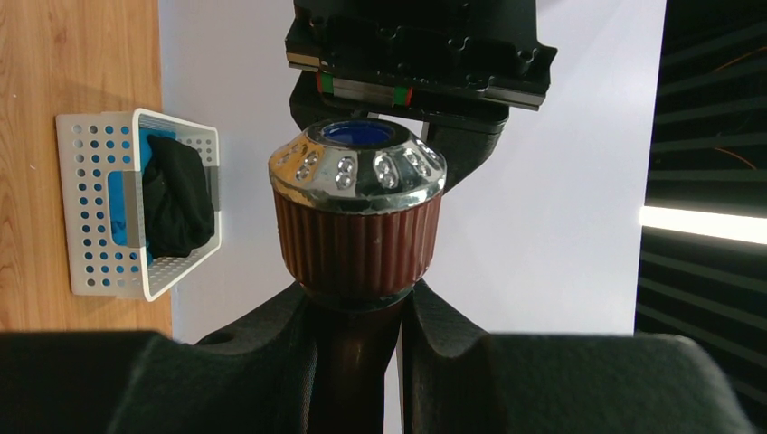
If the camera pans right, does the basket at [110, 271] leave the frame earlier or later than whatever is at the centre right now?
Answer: earlier
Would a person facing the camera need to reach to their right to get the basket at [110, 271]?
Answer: yes
